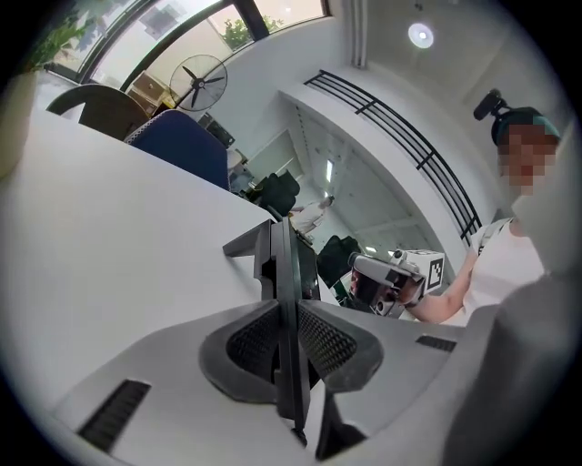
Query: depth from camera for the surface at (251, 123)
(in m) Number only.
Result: 2.675
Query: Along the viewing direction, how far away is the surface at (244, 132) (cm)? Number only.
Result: 278.2
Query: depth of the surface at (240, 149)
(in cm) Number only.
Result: 315.8
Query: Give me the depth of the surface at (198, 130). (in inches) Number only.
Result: 12.6
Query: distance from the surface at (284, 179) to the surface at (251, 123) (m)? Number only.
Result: 2.541
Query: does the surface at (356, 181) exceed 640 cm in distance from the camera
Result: no
